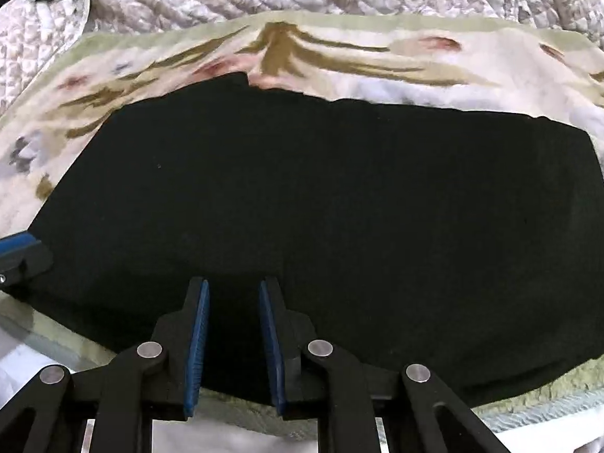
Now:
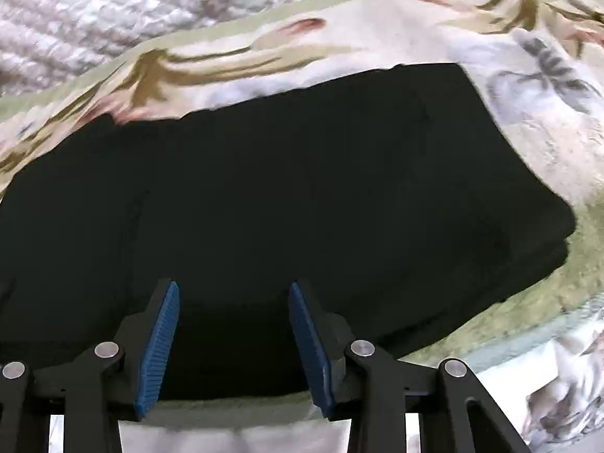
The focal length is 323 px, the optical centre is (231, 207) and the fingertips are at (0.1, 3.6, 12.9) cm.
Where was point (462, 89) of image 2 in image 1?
[590, 158]
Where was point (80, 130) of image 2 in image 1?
[202, 82]
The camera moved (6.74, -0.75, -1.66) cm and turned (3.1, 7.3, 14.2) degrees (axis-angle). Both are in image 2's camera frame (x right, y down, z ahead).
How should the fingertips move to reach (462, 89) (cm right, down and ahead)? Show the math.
Match in image 1: (590, 158)
Lens distortion: too large to triangulate
Estimated depth ≈ 16.2 cm
Right of the camera ≈ 15.2 cm
Down from the camera ≈ -7.7 cm
From the fingertips = (right, down, depth) - fingertips = (15.2, -7.7, 16.2) - (0.1, 3.6, 12.9) = (15.1, -11.3, 3.3) cm
Is that point where the fingertips would close? no
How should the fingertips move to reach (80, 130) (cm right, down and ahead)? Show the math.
Match in image 1: (202, 82)
Lens distortion: too large to triangulate
Estimated depth ≈ 28.1 cm
Right of the camera ≈ -14.6 cm
Down from the camera ≈ -7.4 cm
From the fingertips = (right, down, depth) - fingertips = (-14.6, -7.4, 28.1) - (0.1, 3.6, 12.9) = (-14.7, -11.0, 15.2) cm
Is that point where the fingertips would close? no
